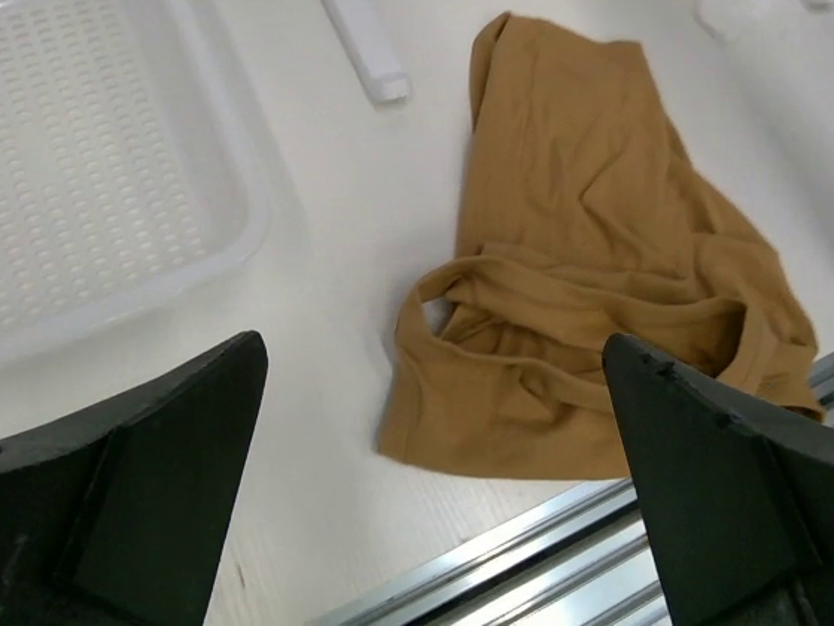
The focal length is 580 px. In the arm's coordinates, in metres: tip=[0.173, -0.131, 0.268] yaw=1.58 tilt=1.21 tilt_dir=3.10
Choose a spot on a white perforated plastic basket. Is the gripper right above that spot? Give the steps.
White perforated plastic basket: at (115, 127)
Spot straight below the gripper: (382, 427)
Gap right in the picture ≈ -0.211 m
Gap up in the picture ≈ 0.211 m
Picture right, in the arm's axes = (cos(yaw), sin(yaw)) = (cos(1.58), sin(1.58)) = (-0.009, 1.000)
Picture up, in the arm's axes = (-sin(yaw), cos(yaw)) = (-1.000, -0.009)
Move = gap right × picture right + gap up × picture up = -0.211 × (-0.009, 1.000) + 0.211 × (-1.000, -0.009) = (-0.209, -0.213) m
Target = tip + move = (0.173, -0.131) + (-0.209, -0.213) = (-0.036, -0.344) m
Length of the move = √((-0.209)² + (-0.213)²) = 0.298 m
Lined up (within 0.02 m)? 0.298 ≥ 0.02, so no
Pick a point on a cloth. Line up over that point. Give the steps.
Cloth: at (596, 234)
Spot straight below the gripper: (382, 427)
Gap right in the picture ≈ 0.163 m
Gap up in the picture ≈ 0.155 m
Picture right, in the arm's axes = (cos(yaw), sin(yaw)) = (cos(1.58), sin(1.58)) = (-0.009, 1.000)
Picture up, in the arm's axes = (-sin(yaw), cos(yaw)) = (-1.000, -0.009)
Move = gap right × picture right + gap up × picture up = 0.163 × (-0.009, 1.000) + 0.155 × (-1.000, -0.009) = (-0.156, 0.162) m
Target = tip + move = (0.173, -0.131) + (-0.156, 0.162) = (0.017, 0.031) m
Length of the move = √((-0.156)² + 0.162²) = 0.225 m
Lined up to begin with (within 0.02 m)? 0.225 ≥ 0.02, so no
